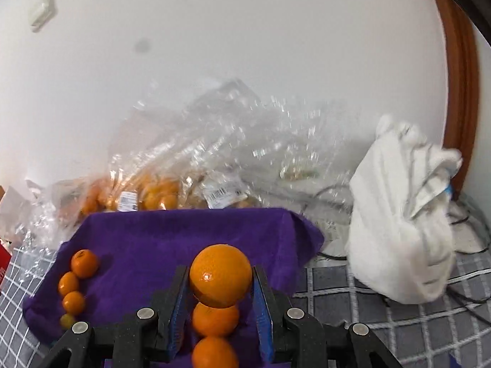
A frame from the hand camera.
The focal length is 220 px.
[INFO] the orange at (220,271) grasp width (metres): 0.033
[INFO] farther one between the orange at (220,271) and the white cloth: white cloth
